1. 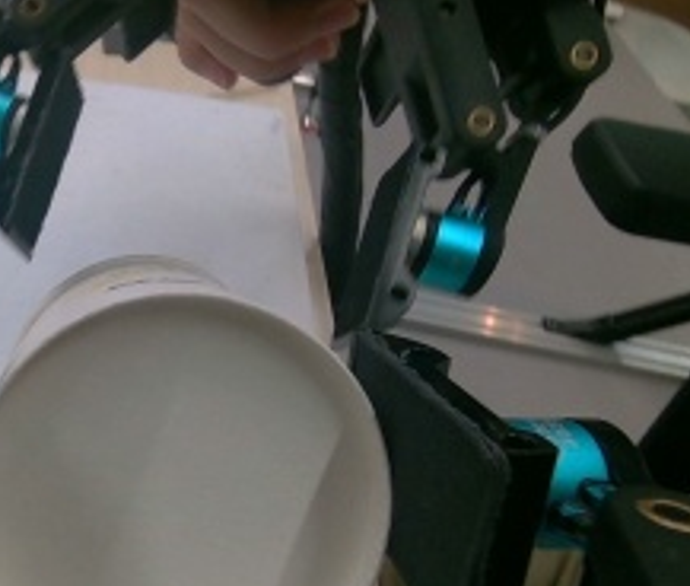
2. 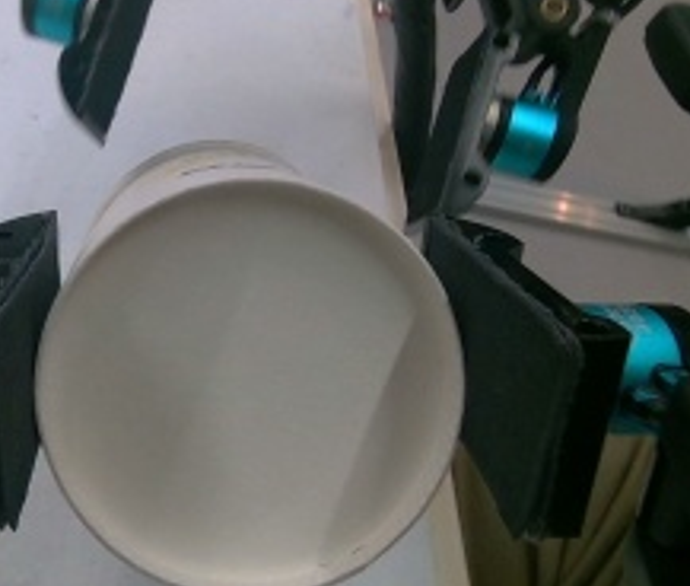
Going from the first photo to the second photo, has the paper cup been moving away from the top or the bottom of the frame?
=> the bottom
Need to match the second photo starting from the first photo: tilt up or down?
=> down
